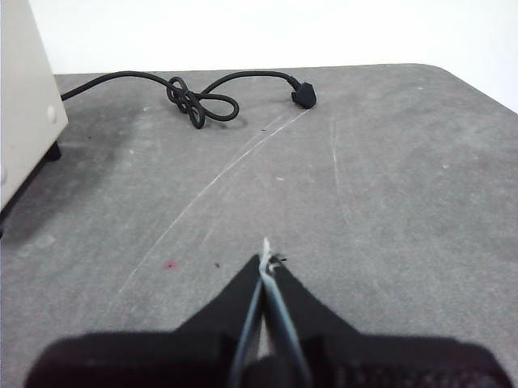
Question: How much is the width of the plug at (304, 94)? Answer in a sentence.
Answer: A grasp on the plug at (304, 94) requires a jaw opening of about 3.3 centimetres.

